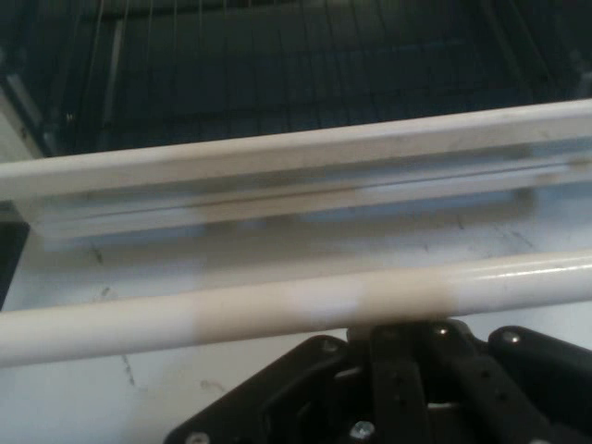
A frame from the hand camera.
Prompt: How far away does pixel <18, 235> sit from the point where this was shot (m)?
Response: ~0.452 m

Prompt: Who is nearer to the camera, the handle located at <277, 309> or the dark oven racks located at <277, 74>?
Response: the handle

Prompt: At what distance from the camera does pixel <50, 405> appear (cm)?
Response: ~37.8 cm

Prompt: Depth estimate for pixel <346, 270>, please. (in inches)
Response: ~16.5 in

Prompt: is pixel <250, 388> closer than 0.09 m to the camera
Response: nope

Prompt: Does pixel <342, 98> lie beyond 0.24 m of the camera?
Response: yep

